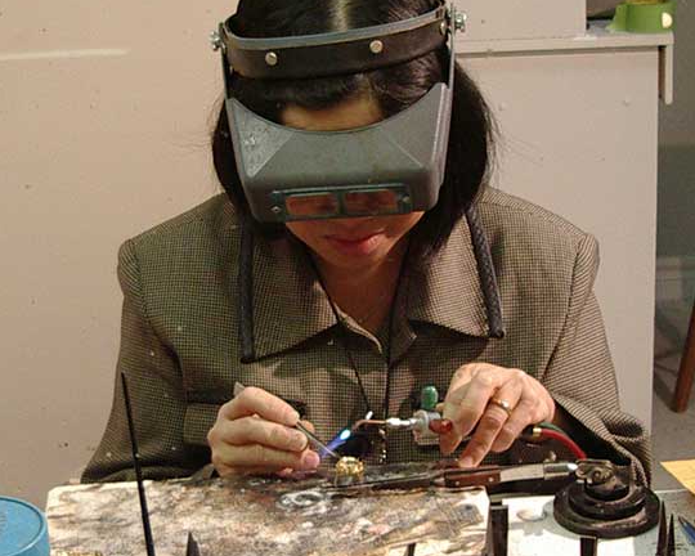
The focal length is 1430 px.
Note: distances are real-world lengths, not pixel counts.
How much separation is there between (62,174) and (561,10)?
90 centimetres

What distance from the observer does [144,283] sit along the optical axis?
171 centimetres

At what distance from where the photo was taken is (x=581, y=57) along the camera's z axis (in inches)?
98.8

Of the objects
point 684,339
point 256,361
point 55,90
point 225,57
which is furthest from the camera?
point 684,339

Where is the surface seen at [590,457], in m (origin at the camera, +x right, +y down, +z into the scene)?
(0.28, 0.20, 1.63)

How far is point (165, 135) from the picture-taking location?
2.37m

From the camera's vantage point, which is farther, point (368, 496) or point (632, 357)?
point (632, 357)

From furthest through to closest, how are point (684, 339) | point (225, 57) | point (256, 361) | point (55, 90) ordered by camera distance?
point (684, 339), point (55, 90), point (256, 361), point (225, 57)

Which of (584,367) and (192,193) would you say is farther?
(192,193)

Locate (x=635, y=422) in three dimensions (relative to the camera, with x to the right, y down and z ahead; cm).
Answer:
(34, 17, 167)

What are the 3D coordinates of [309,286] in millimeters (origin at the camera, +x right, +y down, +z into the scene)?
(-45, 10, 1690)

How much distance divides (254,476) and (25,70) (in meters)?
1.15

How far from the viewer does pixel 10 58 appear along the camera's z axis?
90.7 inches

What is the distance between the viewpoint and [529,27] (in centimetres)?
249

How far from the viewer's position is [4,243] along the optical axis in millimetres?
2410

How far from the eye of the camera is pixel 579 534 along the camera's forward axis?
4.07 feet

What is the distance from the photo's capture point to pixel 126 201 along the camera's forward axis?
2413 millimetres

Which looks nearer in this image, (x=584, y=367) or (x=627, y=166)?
(x=584, y=367)

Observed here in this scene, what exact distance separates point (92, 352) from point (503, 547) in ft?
5.43

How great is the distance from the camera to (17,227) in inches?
94.6

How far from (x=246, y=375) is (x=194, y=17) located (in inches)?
32.7

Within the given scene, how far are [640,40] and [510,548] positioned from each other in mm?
1469

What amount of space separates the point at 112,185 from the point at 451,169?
900 millimetres
